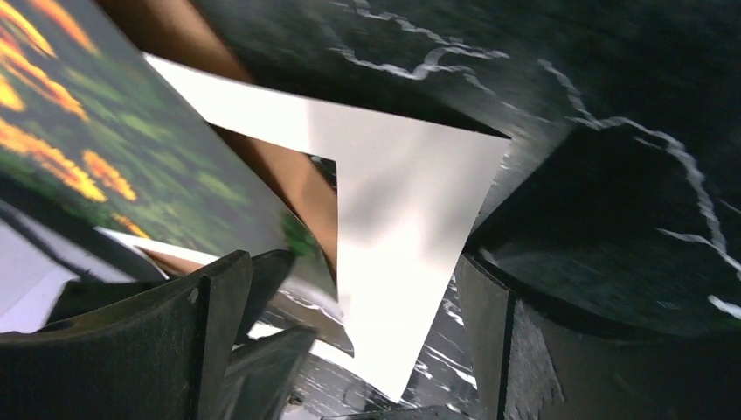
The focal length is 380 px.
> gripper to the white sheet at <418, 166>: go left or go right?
right
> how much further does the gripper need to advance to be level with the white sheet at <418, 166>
~0.2 inches
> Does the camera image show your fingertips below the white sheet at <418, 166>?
yes
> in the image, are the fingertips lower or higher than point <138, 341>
higher
